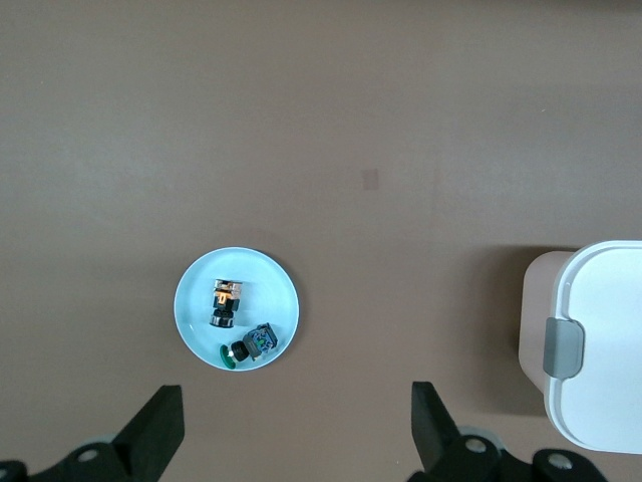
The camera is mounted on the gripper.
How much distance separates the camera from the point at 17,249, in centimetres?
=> Roughly 59.0 cm.
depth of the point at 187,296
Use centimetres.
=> Roughly 58.2 cm.
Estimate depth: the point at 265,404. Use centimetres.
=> Roughly 59.6 cm.
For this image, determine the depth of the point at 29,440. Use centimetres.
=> Roughly 61.5 cm.
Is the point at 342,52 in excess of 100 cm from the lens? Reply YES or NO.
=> NO.
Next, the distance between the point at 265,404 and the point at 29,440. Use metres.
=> Roughly 0.385 m.
